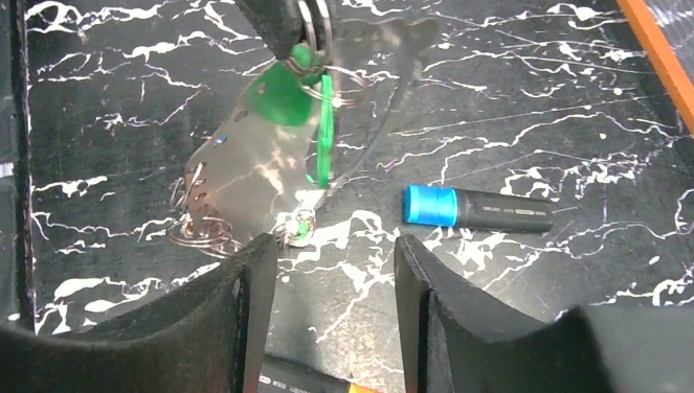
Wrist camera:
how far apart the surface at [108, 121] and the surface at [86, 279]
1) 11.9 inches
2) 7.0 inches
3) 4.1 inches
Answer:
3)
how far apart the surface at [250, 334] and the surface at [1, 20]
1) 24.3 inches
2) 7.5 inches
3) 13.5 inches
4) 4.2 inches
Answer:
3)
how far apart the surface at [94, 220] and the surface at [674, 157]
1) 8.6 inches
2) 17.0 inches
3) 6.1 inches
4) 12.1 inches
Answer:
2)
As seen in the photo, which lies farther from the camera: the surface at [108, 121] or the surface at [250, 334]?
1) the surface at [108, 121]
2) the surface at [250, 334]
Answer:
1)
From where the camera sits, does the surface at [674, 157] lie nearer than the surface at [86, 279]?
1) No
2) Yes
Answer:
1)
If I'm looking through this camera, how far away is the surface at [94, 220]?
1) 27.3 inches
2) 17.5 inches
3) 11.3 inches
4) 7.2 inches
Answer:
3)
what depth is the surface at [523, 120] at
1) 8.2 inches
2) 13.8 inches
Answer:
2)
